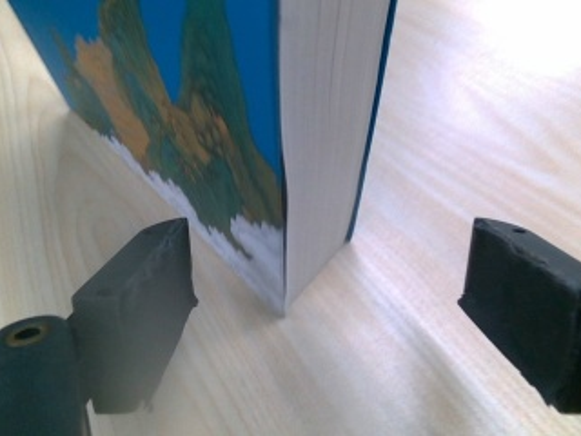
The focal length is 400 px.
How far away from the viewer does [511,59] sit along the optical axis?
22.2 cm

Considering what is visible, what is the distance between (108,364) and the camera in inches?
2.66

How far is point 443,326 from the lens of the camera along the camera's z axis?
0.416 feet

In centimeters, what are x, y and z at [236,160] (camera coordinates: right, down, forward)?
(-1.3, -1.4, 9.8)

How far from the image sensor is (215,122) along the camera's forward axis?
0.10 m

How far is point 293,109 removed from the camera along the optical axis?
0.08 m

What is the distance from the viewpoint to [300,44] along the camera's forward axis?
2.74 inches

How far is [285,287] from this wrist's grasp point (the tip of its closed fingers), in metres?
0.02

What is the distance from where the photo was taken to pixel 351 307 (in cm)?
13.2

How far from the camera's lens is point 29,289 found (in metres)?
0.14

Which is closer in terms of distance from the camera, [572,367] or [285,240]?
[572,367]

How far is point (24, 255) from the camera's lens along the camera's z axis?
152mm

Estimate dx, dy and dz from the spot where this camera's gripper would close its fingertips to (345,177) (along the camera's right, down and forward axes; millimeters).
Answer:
(6, -21, 4)

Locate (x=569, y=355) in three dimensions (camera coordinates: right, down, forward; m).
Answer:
(0.048, 0.024, 0.067)

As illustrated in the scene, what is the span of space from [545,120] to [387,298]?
0.421 feet

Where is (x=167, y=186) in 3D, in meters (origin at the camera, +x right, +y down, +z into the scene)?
(-0.048, -0.012, 0.154)

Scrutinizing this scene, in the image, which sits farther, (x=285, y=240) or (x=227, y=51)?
(x=285, y=240)

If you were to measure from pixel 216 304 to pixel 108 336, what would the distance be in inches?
2.78

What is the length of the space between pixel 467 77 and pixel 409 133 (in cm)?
6.0

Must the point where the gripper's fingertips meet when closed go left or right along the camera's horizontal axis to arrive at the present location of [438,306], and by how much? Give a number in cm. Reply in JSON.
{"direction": "right", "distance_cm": 3.9}

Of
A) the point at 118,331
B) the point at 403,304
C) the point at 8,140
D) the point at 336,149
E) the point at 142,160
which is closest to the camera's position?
the point at 118,331

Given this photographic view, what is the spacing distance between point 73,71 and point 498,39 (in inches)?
9.14

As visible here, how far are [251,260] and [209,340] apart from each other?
0.096 feet

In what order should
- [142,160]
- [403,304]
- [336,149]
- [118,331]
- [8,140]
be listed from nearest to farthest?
[118,331] < [336,149] < [403,304] < [142,160] < [8,140]

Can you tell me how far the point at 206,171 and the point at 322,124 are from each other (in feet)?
0.14

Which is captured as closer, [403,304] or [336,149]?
[336,149]

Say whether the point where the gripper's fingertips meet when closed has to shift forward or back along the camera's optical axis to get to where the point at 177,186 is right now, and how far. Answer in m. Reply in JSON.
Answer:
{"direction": "forward", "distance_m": 0.032}
